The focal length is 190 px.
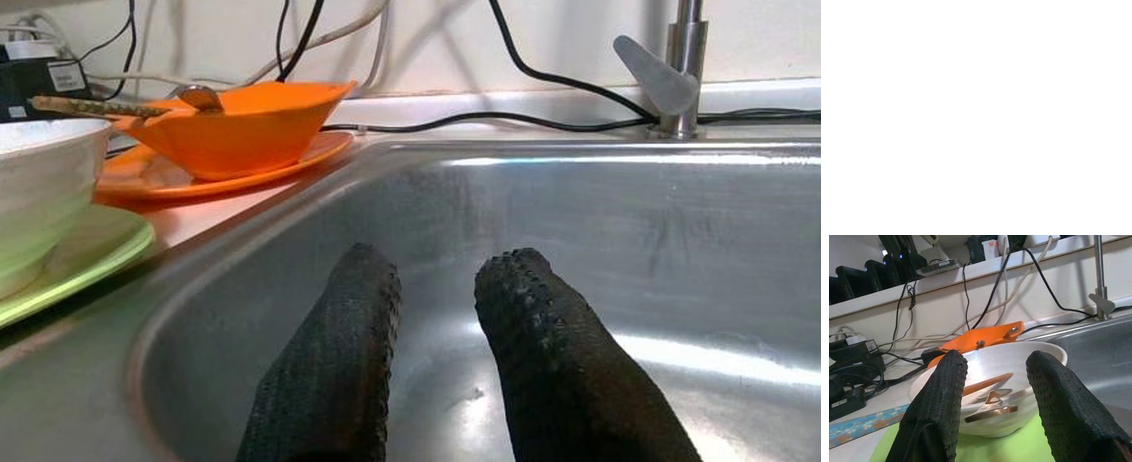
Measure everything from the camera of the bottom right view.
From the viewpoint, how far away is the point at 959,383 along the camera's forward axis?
0.08m

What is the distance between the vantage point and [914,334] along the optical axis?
2.050 feet

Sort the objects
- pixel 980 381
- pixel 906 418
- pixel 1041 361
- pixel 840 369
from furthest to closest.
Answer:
pixel 840 369, pixel 980 381, pixel 1041 361, pixel 906 418

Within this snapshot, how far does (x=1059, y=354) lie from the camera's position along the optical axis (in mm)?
190

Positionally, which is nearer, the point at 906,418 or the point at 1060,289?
the point at 906,418

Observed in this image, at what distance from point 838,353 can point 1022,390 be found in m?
0.57

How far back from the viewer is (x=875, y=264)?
615 mm

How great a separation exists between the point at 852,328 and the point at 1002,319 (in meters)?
0.50

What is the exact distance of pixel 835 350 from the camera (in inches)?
20.72

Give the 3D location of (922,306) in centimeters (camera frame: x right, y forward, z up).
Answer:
(-18.9, 59.4, 13.5)

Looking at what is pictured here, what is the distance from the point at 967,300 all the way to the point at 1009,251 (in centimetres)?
17.9

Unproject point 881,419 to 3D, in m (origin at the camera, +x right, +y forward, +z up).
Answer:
(-0.150, 0.279, -0.104)

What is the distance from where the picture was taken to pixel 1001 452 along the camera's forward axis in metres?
0.17

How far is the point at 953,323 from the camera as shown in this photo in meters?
0.60

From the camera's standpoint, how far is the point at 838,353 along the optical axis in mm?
518

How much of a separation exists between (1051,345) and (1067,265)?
441 mm

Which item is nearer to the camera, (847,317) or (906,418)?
(906,418)

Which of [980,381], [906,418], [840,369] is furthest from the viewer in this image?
[840,369]

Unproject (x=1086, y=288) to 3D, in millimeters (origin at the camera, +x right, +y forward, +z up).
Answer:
(311, 561, 183)

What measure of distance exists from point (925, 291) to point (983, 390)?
436 mm

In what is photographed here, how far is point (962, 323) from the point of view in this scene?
590 mm

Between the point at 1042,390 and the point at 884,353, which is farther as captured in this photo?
the point at 884,353

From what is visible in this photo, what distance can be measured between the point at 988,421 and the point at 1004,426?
22mm
